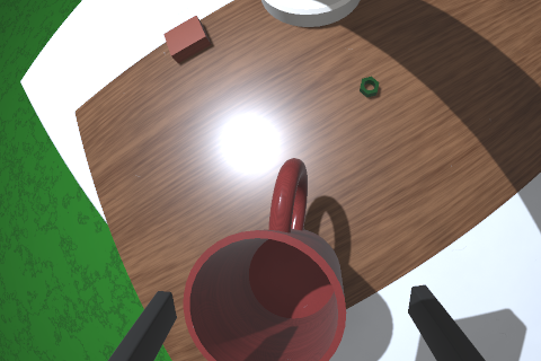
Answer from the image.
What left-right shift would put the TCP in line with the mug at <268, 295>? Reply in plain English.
The off-center distance of the mug at <268, 295> from the gripper centerline is 14 mm to the left.
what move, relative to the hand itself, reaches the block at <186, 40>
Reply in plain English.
Using the gripper's own axes, the move from the fingertips to the block at <186, 40> is 85 mm to the left, 128 mm up and 163 mm forward.
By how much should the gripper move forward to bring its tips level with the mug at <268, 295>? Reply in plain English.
The mug at <268, 295> lies ahead of the gripper tips, along the gripper axis, by 101 mm.
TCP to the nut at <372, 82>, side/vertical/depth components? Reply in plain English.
From the current fingertip position, the nut at <372, 82> is reached by moving 60 mm to the right, 88 mm up and 138 mm forward.
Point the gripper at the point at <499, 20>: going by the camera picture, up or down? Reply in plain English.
To face the point at <499, 20> head-on, the arm should shift in its camera frame up.
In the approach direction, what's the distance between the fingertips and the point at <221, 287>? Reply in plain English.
Projected onto the approach axis, the distance from the fingertips to the point at <221, 287> comes to 56 mm.
